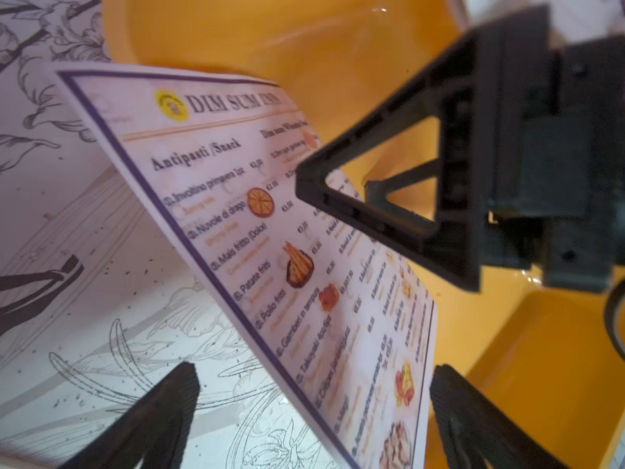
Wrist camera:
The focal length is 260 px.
Input: How far to the side of the end effector does the yellow tray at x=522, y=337 lie, in mm?
Output: 191 right
Input: How much further along its pointing direction must the tool tip go to reach the level of the pale Special Menu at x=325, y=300, in mm?
Output: 27
Input: In gripper-forward terms, how far away is the yellow tray from the tips, in mm?
Output: 111
